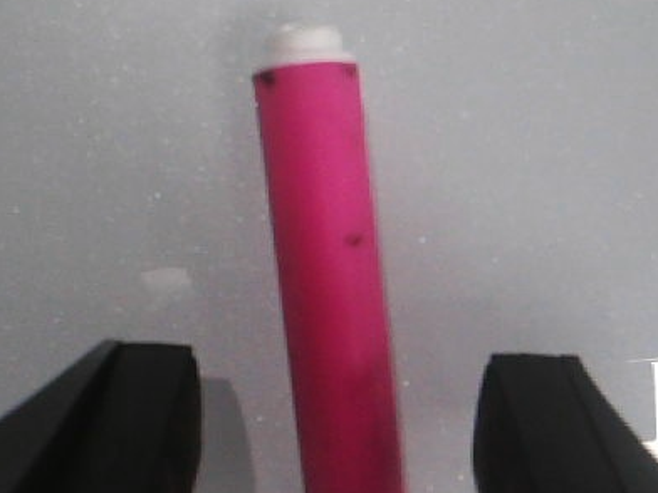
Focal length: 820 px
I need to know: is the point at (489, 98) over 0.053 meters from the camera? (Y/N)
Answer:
Y
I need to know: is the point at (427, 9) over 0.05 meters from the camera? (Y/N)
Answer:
Y
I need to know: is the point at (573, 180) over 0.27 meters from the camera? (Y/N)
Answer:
N
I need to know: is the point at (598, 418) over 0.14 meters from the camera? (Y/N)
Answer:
N
